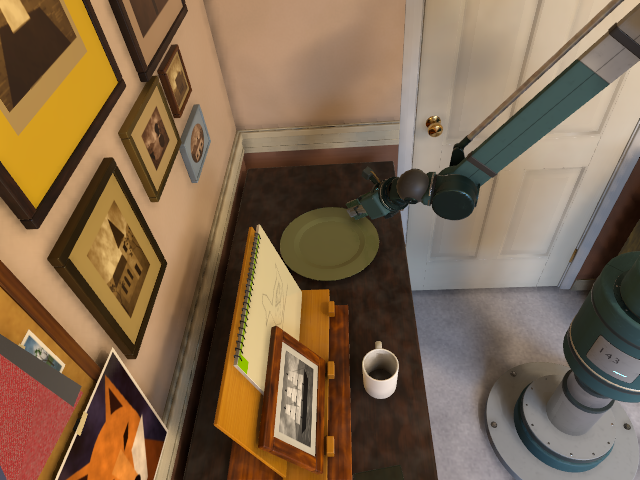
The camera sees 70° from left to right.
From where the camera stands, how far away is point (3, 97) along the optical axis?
53.2cm

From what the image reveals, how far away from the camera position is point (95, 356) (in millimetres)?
720

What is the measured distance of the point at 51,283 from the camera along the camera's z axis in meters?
0.623

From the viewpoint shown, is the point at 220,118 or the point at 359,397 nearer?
the point at 359,397

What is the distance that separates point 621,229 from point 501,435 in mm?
1031

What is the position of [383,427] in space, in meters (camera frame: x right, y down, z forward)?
(0.140, 0.412, 1.002)

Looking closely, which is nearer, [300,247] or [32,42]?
[32,42]

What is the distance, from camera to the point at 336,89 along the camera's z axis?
153.2 centimetres

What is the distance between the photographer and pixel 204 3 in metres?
1.341

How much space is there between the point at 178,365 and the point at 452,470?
1.293 metres

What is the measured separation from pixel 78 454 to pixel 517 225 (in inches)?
73.81

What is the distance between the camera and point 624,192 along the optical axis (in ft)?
6.016

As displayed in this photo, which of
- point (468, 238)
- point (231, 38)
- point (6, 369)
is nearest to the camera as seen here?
point (6, 369)

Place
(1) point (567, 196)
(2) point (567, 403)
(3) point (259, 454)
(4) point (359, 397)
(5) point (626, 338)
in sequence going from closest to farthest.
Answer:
(3) point (259, 454) < (4) point (359, 397) < (5) point (626, 338) < (2) point (567, 403) < (1) point (567, 196)

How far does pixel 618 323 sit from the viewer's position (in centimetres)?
115.4

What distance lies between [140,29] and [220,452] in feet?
2.929

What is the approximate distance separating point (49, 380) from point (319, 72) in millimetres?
1214

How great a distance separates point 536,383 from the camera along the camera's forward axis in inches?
72.11

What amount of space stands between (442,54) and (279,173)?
26.32 inches

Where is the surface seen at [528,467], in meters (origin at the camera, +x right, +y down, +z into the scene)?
(0.792, 0.864, 1.730)

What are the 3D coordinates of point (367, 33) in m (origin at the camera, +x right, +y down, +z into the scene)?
(0.145, -0.632, 1.394)

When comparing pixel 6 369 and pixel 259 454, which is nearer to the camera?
pixel 6 369

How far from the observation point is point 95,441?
665 mm
